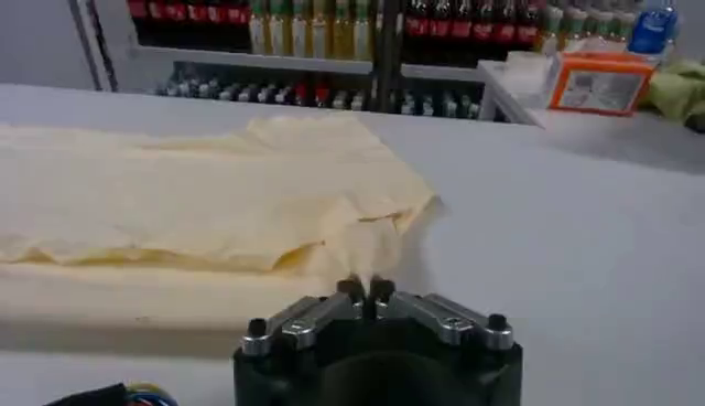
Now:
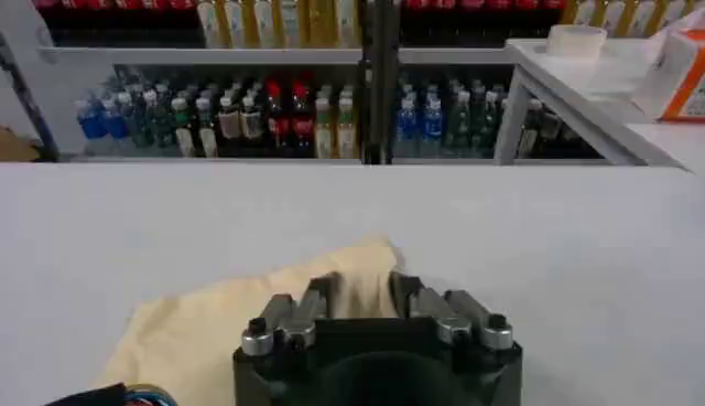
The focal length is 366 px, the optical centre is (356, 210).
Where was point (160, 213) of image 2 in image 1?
[240, 116]
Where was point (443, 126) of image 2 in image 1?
hidden
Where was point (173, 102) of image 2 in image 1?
[221, 94]
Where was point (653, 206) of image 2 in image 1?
[508, 138]
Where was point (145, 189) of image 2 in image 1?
[231, 107]
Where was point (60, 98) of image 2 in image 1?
[134, 85]
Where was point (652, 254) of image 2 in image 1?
[491, 151]
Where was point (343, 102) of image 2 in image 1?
[354, 103]
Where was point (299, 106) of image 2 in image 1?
[319, 104]
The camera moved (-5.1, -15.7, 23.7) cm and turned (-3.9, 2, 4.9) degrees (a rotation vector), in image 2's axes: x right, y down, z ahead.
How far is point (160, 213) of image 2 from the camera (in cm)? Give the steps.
In image 1: (240, 116)
Lens distortion: small
With the camera's turn undone = (240, 116) rotated by (3.9, -2, -4.9) degrees = (214, 99)
Parallax in y = 99 - 213 = -114 px
Pixels from centre = 99 - 210 = -111 px
Depth = (focal length * move down - pixels from centre * move ahead) / parallax = (366 * (-15.7) - (-111) * 23.7) / (-114) = (-5746.2 - (-2630.7)) / (-114) = -3115.5 / (-114) = 27.3 cm
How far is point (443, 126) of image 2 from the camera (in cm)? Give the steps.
In image 1: hidden, so can't triangulate
Depth by eye: about 112.5 cm
